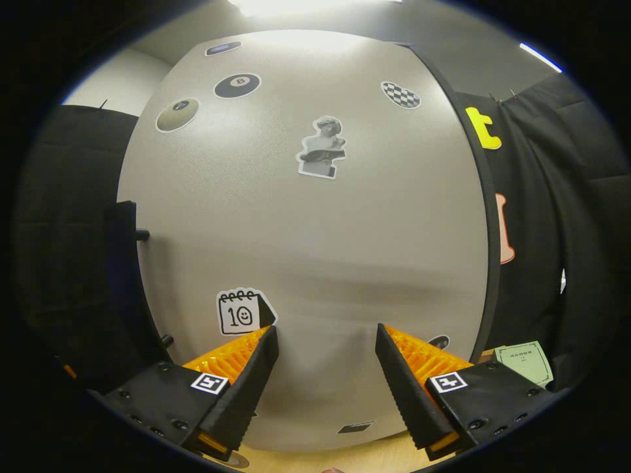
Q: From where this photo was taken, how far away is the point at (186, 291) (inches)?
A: That's 5.1 in.
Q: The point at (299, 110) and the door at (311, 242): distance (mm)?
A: The distance is about 129 mm.
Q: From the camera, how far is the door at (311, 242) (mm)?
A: It's about 148 mm away.
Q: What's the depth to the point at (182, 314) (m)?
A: The depth is 0.129 m.
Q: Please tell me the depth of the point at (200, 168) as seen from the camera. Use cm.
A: It's about 13.7 cm away.
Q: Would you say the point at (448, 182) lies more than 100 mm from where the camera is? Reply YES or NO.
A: YES
